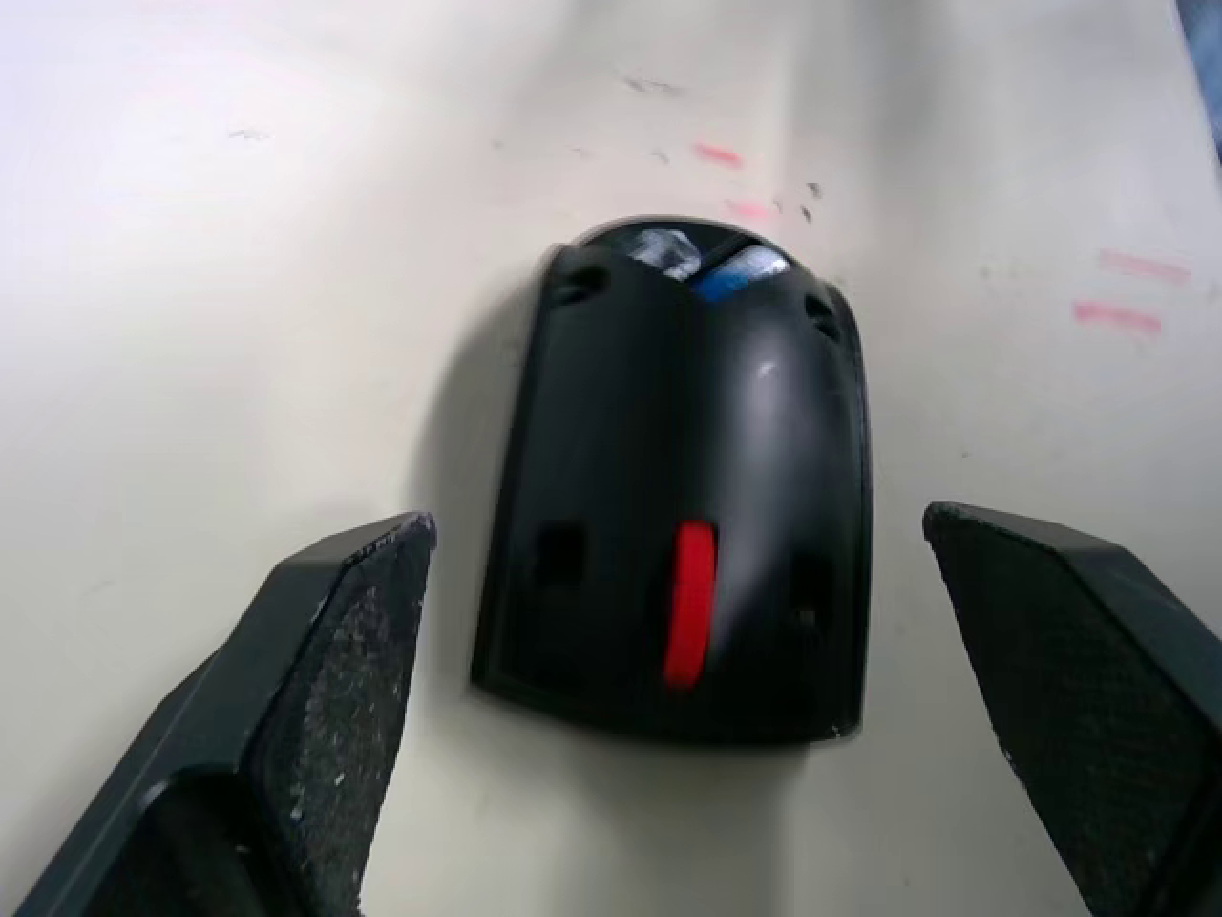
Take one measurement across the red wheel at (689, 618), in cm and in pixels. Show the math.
Actual size: about 2.4 cm
Edge pixels: (683, 689), (699, 521)
Apparent size = sqrt((699 - 683)^2 + (689 - 521)^2) = 169 px
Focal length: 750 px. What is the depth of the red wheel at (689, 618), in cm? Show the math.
Depth = focal length * actual size / apparent size = 750 * 2.4 / 169 = 10.7 cm
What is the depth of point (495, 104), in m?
0.199
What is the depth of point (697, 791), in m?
0.117
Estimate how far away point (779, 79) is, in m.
0.217
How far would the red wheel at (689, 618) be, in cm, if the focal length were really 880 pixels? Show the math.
Depth = focal length * actual size / apparent size = 880 * 2.4 / 169 = 12.5 cm
